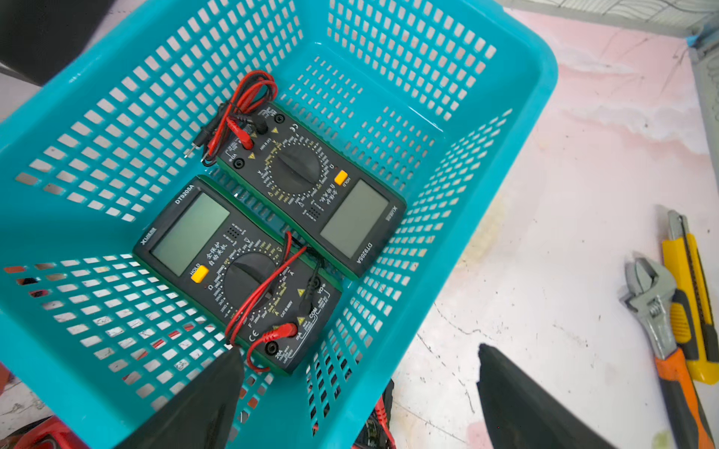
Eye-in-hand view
- Does the green multimeter @ (335, 204) stretch wider than 40 mm?
- yes
- Give an estimate of the overall length of the green multimeter @ (335, 204). Measure in mm.
- It comes to about 157 mm.
- Give me the direct distance from the basket @ (420, 83) to the green multimeter @ (335, 204). Measure in mm.
- Just about 153 mm.
- Who's closer to the camera, the green multimeter @ (335, 204) or the basket?
- The green multimeter is nearer.
